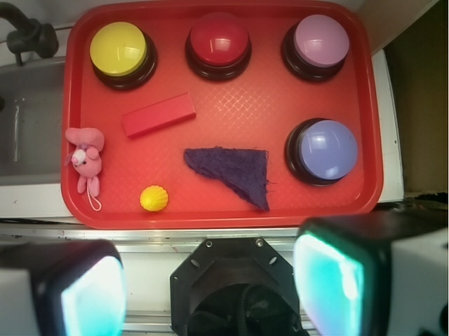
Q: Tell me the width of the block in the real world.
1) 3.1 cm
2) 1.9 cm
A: 1
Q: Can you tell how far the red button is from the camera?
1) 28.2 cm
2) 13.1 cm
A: 1
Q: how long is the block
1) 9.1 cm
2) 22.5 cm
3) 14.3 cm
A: 1
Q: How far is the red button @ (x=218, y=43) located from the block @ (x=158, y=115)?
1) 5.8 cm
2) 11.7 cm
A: 2
